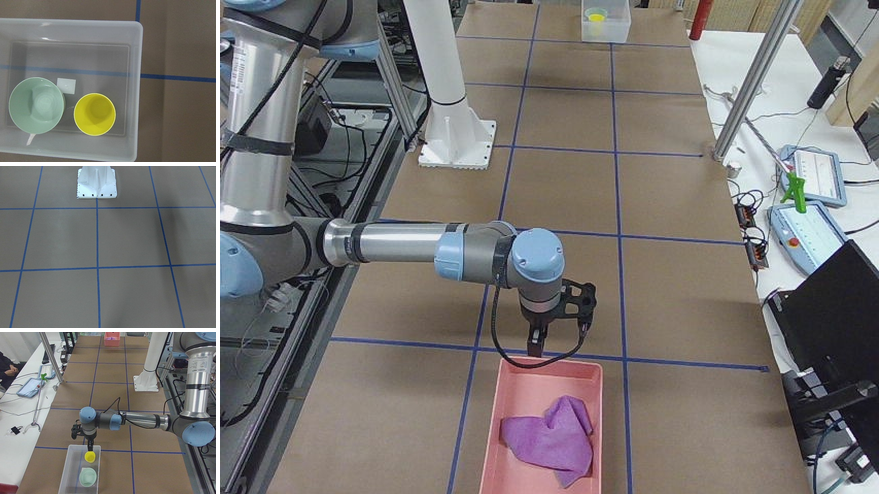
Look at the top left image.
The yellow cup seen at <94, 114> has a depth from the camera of 35.8 centimeters.
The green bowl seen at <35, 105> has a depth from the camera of 37.7 centimeters.
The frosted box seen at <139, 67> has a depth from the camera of 26.5 centimeters.
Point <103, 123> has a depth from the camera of 34.2 centimeters.
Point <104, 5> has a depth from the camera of 37.5 centimeters.
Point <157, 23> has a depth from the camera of 36.5 centimeters.
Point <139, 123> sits 36.0 centimeters from the camera.
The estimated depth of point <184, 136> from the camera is 35.3 centimeters.
